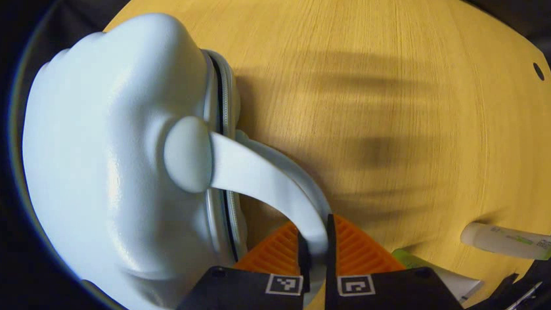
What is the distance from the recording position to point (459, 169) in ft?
0.586

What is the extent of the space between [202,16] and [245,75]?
0.494ft

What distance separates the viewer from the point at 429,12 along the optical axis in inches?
7.83

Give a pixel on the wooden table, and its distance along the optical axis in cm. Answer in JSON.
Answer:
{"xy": [401, 92], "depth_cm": 19.5}

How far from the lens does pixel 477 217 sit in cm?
16.8

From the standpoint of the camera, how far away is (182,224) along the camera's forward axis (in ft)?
0.341

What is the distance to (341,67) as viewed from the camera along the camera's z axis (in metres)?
0.204

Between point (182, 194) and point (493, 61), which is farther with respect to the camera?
point (493, 61)

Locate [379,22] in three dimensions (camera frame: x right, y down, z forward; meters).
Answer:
(0.133, -0.206, 0.205)

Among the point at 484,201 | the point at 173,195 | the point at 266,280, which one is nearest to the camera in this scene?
the point at 266,280

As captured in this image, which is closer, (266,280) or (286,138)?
(266,280)

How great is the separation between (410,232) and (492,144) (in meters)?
0.188

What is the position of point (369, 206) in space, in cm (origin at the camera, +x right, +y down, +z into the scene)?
(9.0, 6.1, 18.8)

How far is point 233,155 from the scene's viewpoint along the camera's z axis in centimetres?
10.8

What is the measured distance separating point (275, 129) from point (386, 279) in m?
0.172

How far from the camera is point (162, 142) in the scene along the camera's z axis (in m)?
0.091

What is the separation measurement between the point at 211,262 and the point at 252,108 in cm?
16.2

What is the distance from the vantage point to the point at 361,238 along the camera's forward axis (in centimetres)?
10.8
